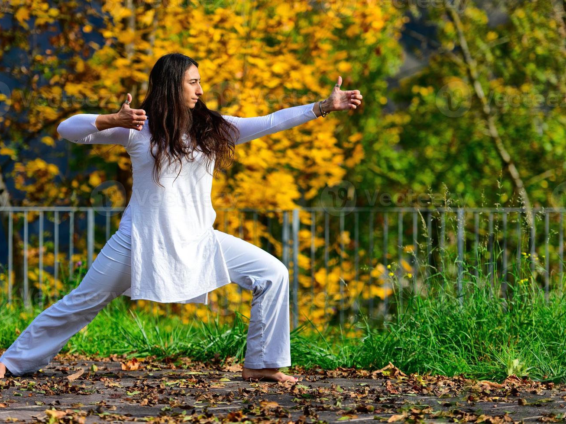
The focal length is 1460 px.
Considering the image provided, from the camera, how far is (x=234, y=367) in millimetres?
8951

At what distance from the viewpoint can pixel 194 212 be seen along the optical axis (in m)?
7.65

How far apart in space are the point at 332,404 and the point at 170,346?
302cm

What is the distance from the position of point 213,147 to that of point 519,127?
18.3 metres

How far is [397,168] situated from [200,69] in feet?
42.0

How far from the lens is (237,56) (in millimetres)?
13770

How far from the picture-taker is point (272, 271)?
7.72 metres

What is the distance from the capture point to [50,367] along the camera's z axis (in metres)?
9.02

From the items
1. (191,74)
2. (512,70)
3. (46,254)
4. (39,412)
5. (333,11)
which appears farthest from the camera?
(512,70)

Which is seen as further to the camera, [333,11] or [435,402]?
[333,11]

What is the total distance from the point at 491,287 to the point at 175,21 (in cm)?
522

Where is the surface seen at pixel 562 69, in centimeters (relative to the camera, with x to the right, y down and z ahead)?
(421, -216, 2205)

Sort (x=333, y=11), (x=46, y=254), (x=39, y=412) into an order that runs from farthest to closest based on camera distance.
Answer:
(x=46, y=254) → (x=333, y=11) → (x=39, y=412)

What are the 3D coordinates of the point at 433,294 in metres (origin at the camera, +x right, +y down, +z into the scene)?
(0.95, 0.52, 9.17)

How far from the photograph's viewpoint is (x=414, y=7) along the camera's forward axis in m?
19.6

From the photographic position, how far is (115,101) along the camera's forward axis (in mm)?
14354

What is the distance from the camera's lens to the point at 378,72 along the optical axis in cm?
2709

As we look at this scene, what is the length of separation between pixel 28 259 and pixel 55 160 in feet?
13.8

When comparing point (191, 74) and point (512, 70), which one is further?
point (512, 70)

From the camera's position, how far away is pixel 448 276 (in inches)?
377

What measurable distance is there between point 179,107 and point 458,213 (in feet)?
8.02

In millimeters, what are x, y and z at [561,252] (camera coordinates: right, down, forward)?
(2657, 391, 13983)

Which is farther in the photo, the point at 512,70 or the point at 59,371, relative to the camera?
the point at 512,70
